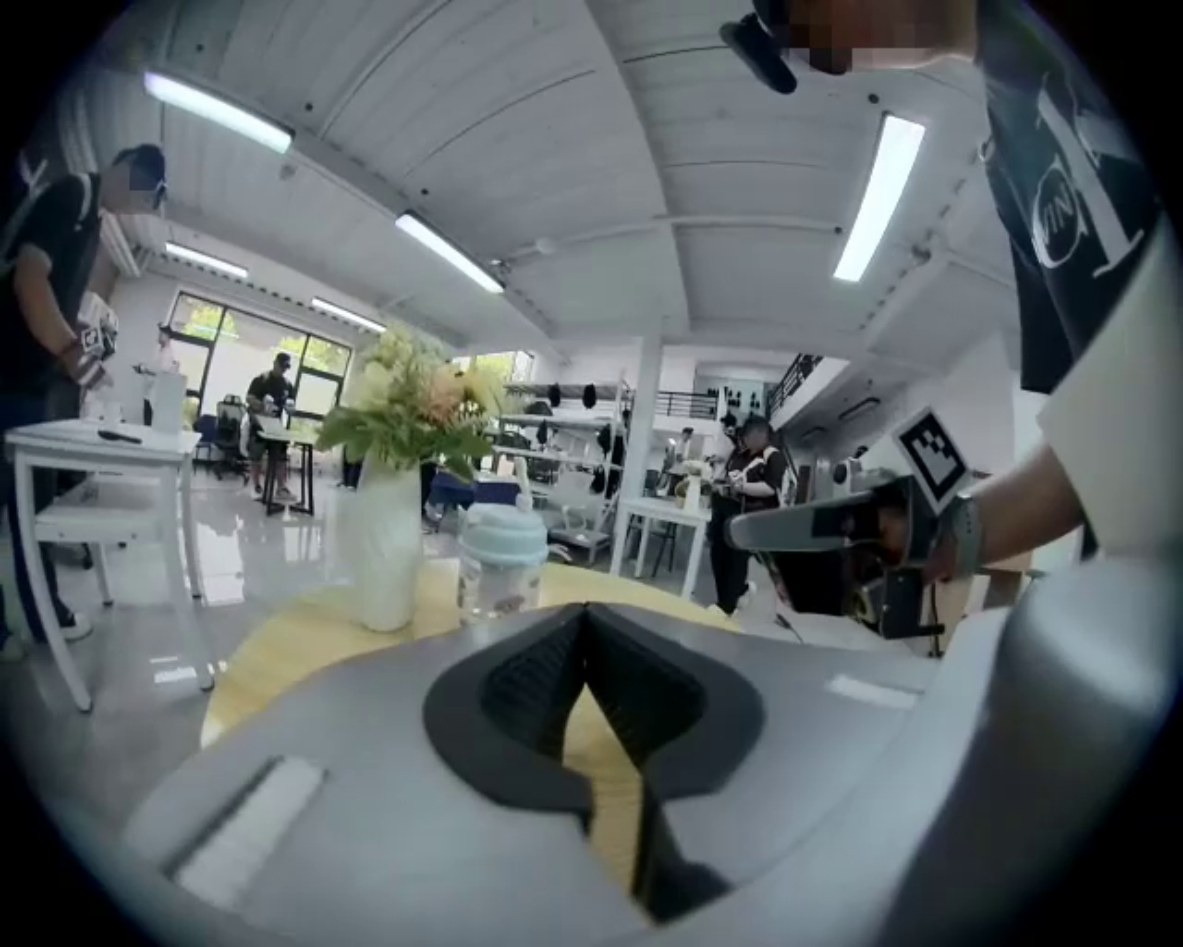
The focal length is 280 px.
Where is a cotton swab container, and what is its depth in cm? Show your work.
Location: (494, 589)
Edge pixels: (460, 562), (545, 565)
Size in pixels = √((545 − 460)² + (565 − 562)²) = 85 px
True size ≈ 8.6 cm
Depth = focal length × true size ÷ size in pixels = 280 × 8.6 ÷ 85 = 28.3 cm
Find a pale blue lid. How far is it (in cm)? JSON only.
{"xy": [503, 539], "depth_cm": 26.1}
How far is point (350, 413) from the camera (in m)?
0.20
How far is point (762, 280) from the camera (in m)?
2.11
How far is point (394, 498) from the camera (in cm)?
24.1
